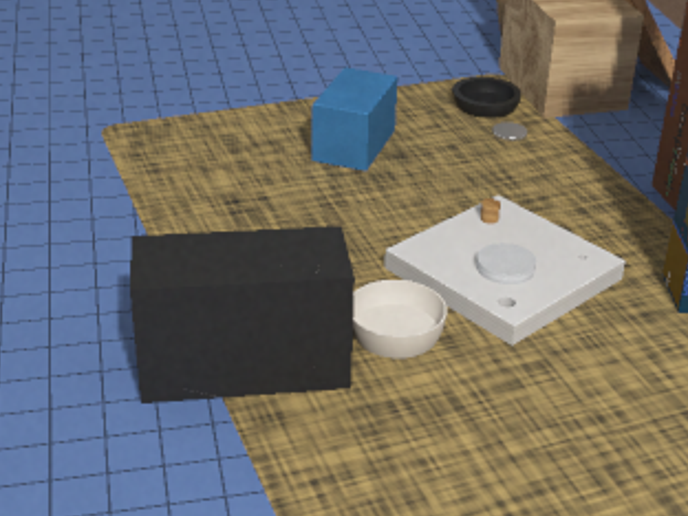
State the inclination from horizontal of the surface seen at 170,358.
About 90 degrees.
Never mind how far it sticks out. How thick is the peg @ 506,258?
About 3.3 centimeters.
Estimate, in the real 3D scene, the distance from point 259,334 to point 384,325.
About 9.2 centimeters.
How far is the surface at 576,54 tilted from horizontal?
About 90 degrees.
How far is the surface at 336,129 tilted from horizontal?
About 90 degrees.
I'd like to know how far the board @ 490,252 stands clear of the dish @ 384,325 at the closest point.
About 1.2 centimeters.
